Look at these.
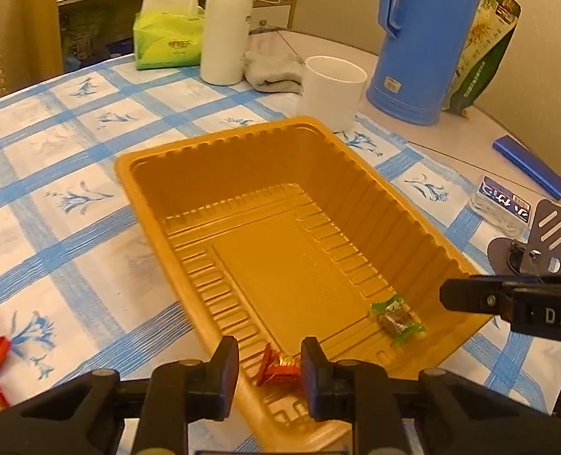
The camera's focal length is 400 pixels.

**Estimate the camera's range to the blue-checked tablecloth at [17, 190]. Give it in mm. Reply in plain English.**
Looking through the camera, the blue-checked tablecloth at [17, 190] is about 359 mm away.

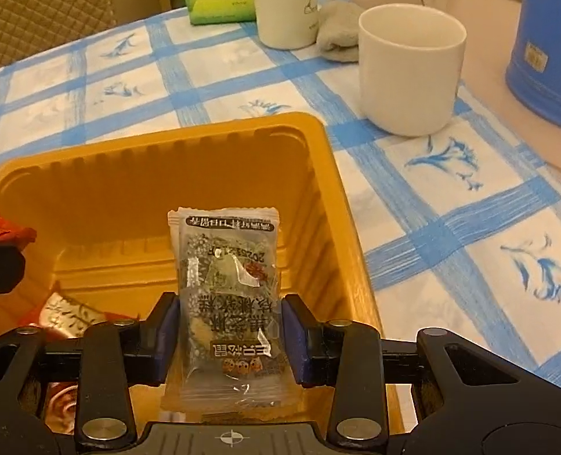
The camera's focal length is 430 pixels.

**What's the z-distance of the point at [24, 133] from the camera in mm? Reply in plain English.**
The image puts the point at [24, 133] at a depth of 387 mm.

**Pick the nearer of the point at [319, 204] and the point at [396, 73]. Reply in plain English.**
Of the point at [319, 204] and the point at [396, 73], the lower depth value goes to the point at [319, 204].

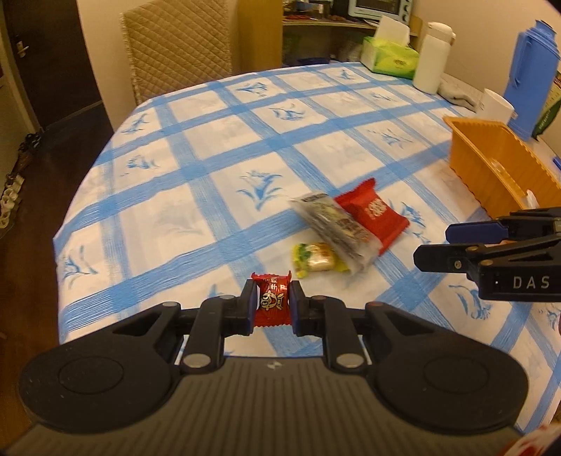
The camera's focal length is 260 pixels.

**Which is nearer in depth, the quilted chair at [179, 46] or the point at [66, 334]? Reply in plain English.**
Looking at the quilted chair at [179, 46] and the point at [66, 334], what sits nearer the lens is the point at [66, 334].

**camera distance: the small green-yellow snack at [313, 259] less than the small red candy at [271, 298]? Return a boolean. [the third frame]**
False

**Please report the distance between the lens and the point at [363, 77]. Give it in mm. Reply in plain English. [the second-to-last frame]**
In camera coordinates, the point at [363, 77] has a depth of 318 mm.

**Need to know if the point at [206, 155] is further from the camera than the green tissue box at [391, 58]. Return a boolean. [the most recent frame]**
False

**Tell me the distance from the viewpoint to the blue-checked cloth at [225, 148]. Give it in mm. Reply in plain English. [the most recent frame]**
By my estimate, the blue-checked cloth at [225, 148] is 325 mm from the camera.

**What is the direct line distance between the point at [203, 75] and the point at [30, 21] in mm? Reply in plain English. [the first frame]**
The point at [203, 75] and the point at [30, 21] sit about 859 mm from each other.

